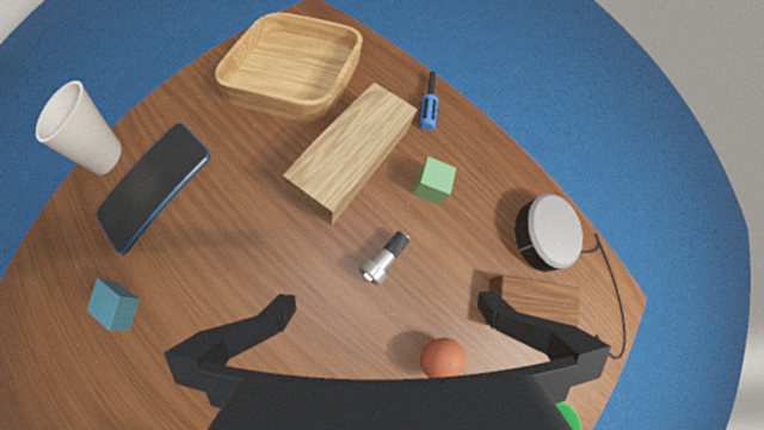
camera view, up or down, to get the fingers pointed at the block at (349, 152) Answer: up
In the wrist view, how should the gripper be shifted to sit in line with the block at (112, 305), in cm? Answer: 23.9 left, then 3.6 down
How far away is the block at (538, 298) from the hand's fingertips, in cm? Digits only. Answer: 19.5
